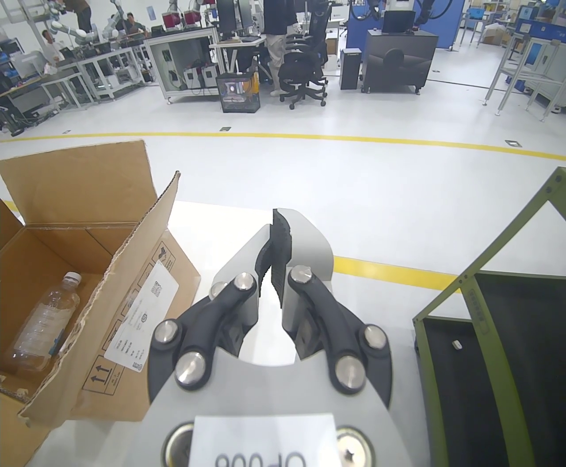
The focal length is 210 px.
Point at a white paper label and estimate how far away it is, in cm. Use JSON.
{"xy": [142, 323], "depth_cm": 27.2}
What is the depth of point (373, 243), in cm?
121.0
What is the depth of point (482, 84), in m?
2.845
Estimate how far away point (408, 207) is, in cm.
138.4
